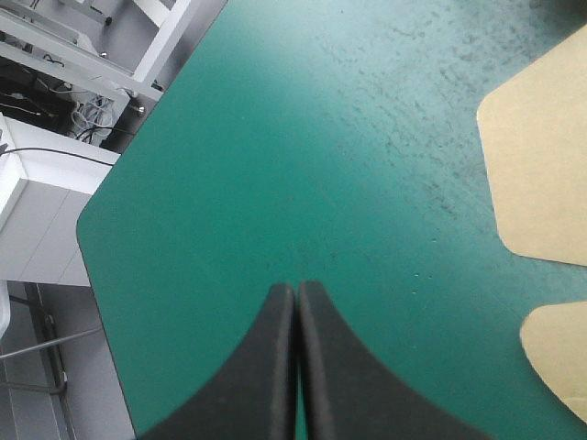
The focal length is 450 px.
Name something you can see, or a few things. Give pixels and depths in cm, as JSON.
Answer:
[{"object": "teal-green cover", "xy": [276, 137], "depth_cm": 47.5}]

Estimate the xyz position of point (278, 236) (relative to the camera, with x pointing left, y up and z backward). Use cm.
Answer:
(1.1, -3.8, -44.5)

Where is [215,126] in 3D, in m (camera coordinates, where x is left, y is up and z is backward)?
(0.090, 0.086, -0.543)

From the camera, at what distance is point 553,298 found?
0.961 feet

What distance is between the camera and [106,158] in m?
1.899

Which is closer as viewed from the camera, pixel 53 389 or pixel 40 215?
pixel 40 215

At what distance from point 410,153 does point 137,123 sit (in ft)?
6.559

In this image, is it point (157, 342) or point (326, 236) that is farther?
point (157, 342)

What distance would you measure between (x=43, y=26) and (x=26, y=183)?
141.3 centimetres

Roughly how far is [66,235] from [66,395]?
0.928 m

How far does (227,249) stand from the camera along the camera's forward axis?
0.484 m

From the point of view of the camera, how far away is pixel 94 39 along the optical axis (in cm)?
266.2

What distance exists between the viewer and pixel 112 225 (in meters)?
0.634

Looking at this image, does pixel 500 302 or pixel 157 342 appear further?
pixel 157 342

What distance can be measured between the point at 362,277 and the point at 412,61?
0.190m

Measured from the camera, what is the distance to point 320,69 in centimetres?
45.7

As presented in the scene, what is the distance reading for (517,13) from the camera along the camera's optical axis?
0.347 m

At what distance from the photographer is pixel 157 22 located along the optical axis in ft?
6.510
